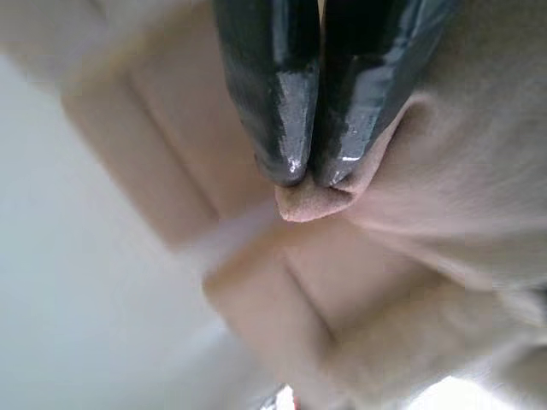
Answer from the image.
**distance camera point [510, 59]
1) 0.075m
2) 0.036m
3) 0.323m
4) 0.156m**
1

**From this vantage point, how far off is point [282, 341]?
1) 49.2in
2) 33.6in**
2

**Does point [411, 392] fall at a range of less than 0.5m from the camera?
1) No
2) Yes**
1

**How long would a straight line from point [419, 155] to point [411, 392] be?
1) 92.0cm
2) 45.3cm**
1

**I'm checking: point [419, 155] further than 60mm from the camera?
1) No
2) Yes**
2

